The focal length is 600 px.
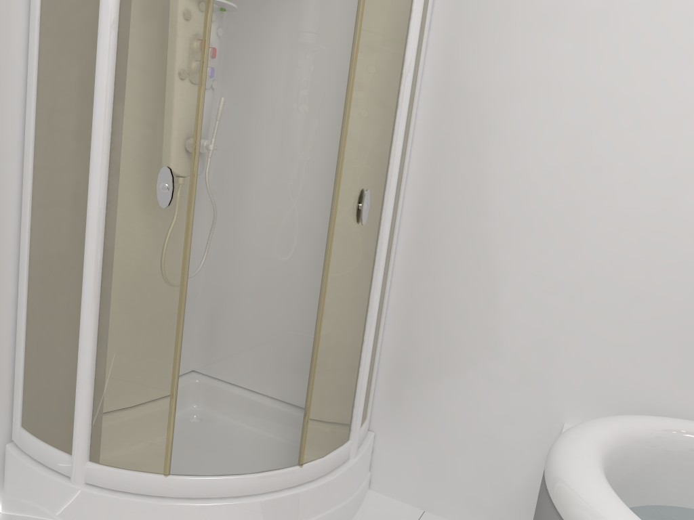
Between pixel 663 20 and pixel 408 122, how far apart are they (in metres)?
0.80

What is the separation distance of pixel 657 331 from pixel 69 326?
5.74 ft

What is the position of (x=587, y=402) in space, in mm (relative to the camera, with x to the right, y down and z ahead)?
(787, 466, 1963)

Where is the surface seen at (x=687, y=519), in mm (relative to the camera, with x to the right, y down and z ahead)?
(915, 698, 1615)

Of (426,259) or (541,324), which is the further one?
(426,259)

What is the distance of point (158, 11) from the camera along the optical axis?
150 centimetres

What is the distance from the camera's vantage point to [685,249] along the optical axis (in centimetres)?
180

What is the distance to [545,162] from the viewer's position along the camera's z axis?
76.7 inches

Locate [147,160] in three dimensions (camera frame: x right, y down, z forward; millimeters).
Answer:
(-518, -259, 1559)

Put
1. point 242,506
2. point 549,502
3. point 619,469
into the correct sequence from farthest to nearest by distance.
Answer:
point 242,506 → point 619,469 → point 549,502

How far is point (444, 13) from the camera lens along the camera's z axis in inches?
80.4

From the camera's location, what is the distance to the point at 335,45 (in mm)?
2215

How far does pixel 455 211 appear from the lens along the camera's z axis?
6.86 ft

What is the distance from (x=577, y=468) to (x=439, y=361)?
2.81ft

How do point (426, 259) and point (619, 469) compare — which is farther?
point (426, 259)

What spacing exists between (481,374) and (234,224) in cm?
115

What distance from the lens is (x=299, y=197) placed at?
2.34 metres

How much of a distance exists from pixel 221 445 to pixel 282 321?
0.53 metres

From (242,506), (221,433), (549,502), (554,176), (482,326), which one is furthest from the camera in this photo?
(221,433)

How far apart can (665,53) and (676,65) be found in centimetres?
5

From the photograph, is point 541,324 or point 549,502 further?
point 541,324

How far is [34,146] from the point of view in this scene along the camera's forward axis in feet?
5.63

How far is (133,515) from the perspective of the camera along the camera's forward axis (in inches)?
66.9
